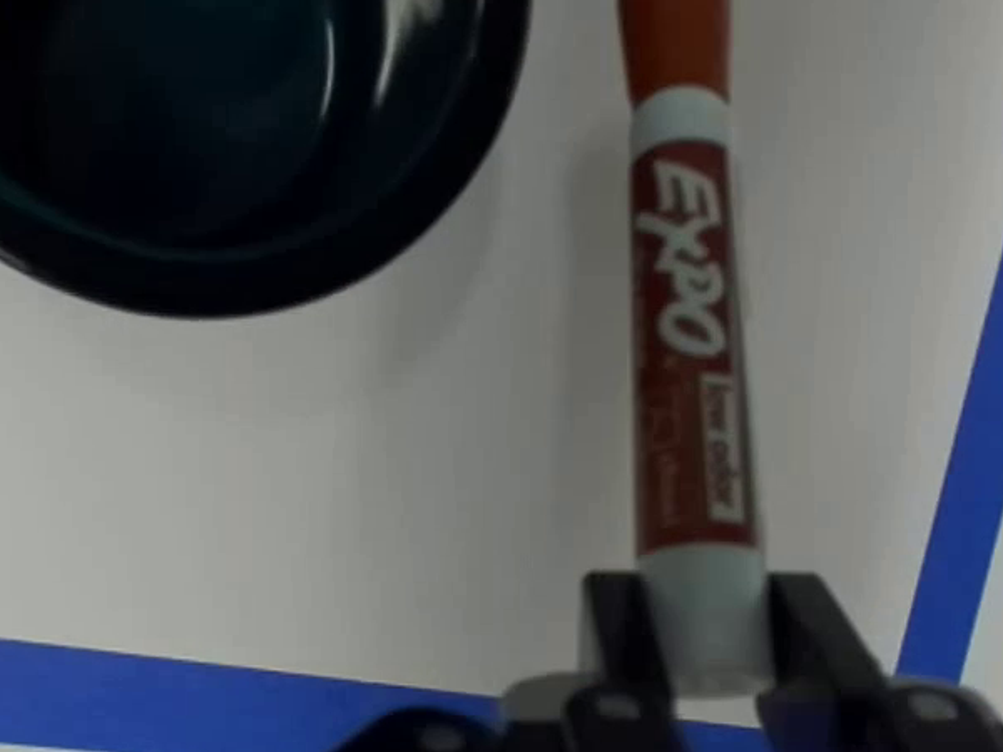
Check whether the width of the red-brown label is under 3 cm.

Yes.

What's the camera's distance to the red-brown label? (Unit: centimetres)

18.3

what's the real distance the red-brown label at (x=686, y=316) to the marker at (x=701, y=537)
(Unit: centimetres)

3.6

